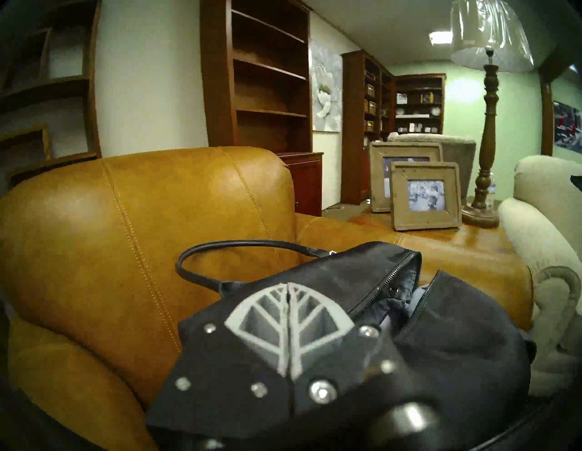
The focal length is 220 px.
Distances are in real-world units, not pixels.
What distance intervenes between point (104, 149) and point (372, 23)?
10.768 ft

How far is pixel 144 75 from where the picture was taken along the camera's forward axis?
44.86 inches

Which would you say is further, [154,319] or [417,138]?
[417,138]

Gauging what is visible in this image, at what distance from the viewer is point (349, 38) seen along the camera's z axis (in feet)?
9.314

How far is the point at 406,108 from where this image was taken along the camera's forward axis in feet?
12.804

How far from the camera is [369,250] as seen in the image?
31.6 centimetres

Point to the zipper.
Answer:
(387, 285)

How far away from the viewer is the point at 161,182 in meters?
0.433

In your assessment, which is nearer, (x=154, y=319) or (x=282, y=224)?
(x=154, y=319)

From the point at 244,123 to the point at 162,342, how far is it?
1.778 meters

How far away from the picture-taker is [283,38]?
5.328ft

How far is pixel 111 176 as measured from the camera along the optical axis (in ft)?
1.253

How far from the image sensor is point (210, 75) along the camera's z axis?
4.472 feet

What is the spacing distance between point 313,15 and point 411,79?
2419 millimetres

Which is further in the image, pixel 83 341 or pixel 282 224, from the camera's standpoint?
pixel 282 224

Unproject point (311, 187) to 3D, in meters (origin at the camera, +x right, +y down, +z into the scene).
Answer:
(0.201, -0.334, 1.994)

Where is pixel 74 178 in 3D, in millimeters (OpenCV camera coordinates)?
(-404, -86, 343)

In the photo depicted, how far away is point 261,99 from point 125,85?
110.2 cm
